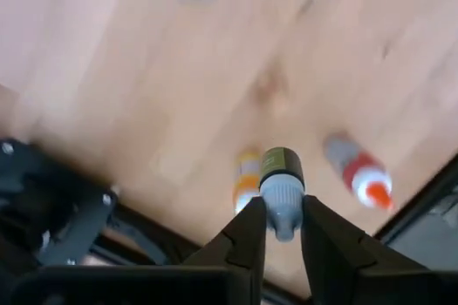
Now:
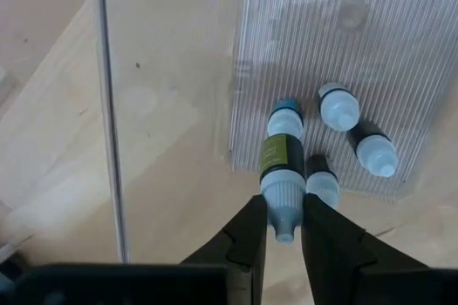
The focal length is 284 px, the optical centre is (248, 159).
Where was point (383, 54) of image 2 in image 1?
out of view
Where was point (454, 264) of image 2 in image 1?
[375, 8]
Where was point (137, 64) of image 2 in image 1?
out of view
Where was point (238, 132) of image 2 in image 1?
out of view
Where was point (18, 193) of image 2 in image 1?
[18, 75]
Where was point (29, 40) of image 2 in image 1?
out of view
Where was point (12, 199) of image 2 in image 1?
[14, 83]
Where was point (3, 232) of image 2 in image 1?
[14, 124]
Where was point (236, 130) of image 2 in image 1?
out of view
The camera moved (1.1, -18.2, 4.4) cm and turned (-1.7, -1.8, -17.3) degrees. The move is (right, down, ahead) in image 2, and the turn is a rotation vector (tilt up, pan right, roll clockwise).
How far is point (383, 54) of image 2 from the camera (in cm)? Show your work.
Same point in image 1: out of view, so can't triangulate
Depth ≈ 15.8 cm
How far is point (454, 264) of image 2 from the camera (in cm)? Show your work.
Same point in image 1: (375, 8)
Lens distortion: small
With the camera's turn undone = (375, 8) rotated by (1.7, 1.8, 17.3) degrees = (430, 42)
Disparity in y = 42 - 264 = -222 px
Pixels from centre = 42 - 159 = -117 px
Depth = (focal length * move down - pixels from centre * move ahead) / disparity = (284 * (-18.2) - (-117) * 4.4) / (-222) = (-5168.8 - (-514.8)) / (-222) = -4654 / (-222) = 21.0 cm
